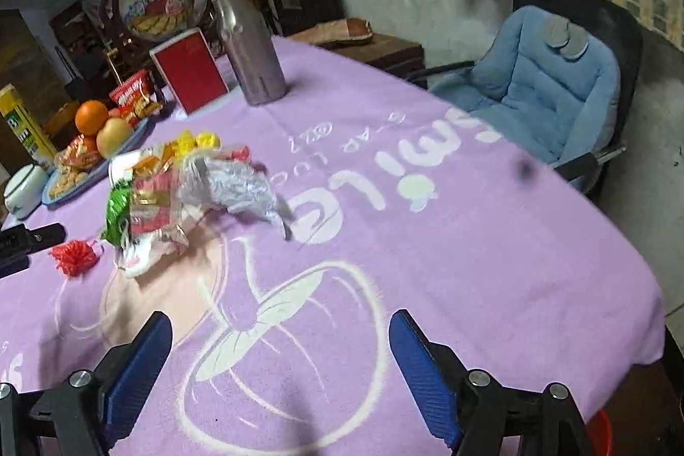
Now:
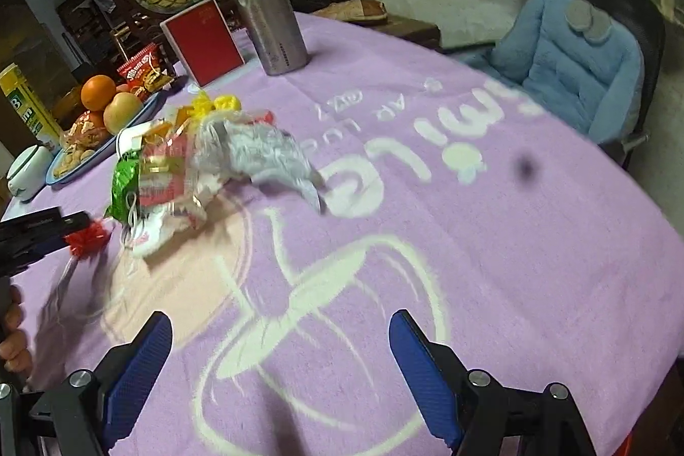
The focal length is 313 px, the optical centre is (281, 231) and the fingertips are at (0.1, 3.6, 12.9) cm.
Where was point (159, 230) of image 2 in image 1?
[149, 253]
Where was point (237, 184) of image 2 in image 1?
[216, 213]
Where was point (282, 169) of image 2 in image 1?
[253, 202]
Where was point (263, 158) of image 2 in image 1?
[238, 192]
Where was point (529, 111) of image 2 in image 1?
[486, 140]
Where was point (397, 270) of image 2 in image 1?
[348, 290]
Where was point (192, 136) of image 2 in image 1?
[176, 171]
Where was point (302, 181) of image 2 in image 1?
[270, 213]
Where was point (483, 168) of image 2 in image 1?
[435, 197]
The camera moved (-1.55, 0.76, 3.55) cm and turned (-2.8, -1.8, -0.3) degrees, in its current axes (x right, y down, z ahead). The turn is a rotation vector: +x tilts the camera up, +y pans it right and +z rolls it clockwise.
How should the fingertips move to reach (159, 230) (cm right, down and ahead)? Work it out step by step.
In image 1: (149, 253)
Lens distortion: small
Without the rotation = (149, 253) rotated by (2.8, 1.8, 0.3) degrees = (161, 237)
Parallax in y = 237 - 230 = 7 px, too small to triangulate
Estimated depth ~ 23.5 cm
Right of the camera ~ -9.7 cm
Down from the camera ~ -0.2 cm
From the fingertips = (right, down, depth) - fingertips = (-9.7, -0.2, 23.5) - (0.1, 3.6, 12.9) = (-9.8, -3.8, 10.6) cm
Would the fingertips close on that exact spot? no
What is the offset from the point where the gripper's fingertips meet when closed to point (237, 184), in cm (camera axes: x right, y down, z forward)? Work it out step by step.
In image 1: (216, 213)
Lens distortion: small
Without the rotation = (216, 213) rotated by (2.8, 1.8, 0.3) degrees = (226, 197)
Parallax in y = 197 - 184 = 13 px
Pixels from centre = 197 - 231 = -34 px
Depth = (focal length * move down - pixels from centre * move ahead) / parallax = (313 * 0.76 - (-34) * 3.55) / 13 = (237.88 - (-120.7)) / 13 = 358.58 / 13 = 27.6 cm
Right of the camera ~ -4.0 cm
Down from the camera ~ -4.3 cm
From the fingertips = (right, down, depth) - fingertips = (-4.0, -4.3, 27.6) - (0.1, 3.6, 12.9) = (-4.1, -7.9, 14.7) cm
Would the fingertips close on that exact spot? no
